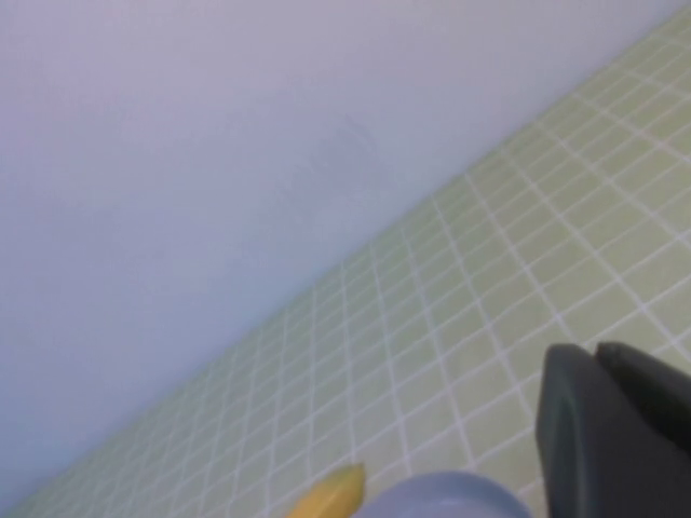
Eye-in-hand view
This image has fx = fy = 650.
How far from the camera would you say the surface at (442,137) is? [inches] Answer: Around 29.1 in
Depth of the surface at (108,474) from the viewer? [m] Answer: Around 0.860 m
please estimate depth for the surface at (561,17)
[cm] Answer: Around 68.1 cm
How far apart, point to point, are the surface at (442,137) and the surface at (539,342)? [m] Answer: Around 0.346 m
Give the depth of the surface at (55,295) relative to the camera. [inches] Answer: Around 32.6 in
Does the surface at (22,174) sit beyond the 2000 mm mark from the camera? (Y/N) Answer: N
